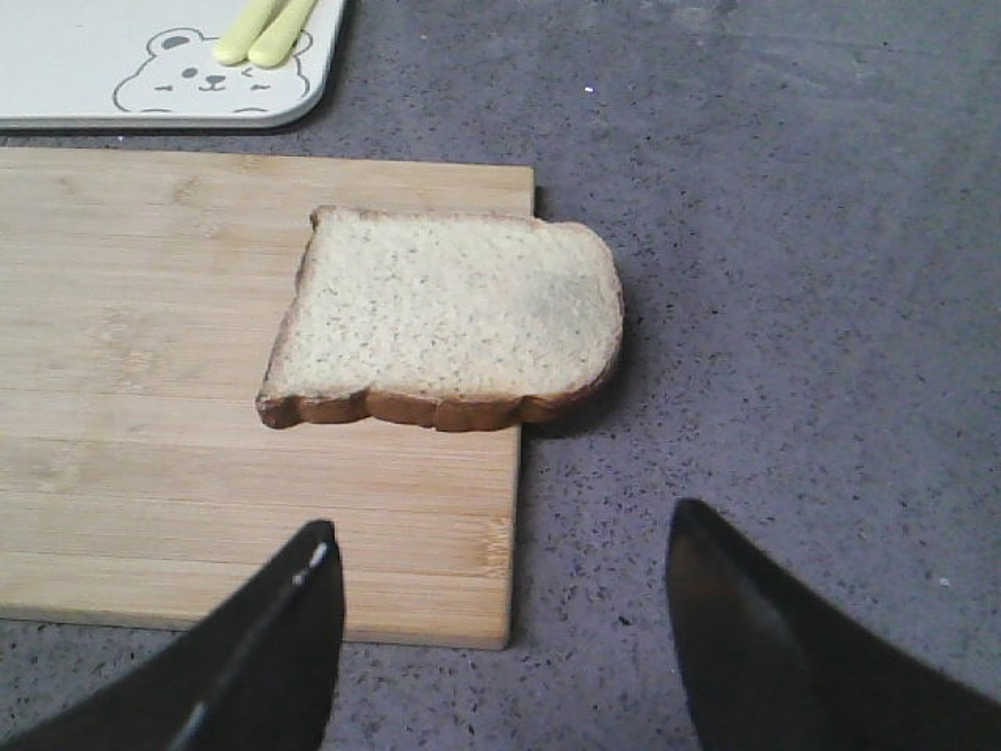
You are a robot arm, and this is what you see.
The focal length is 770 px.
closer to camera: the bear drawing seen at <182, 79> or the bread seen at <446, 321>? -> The bread.
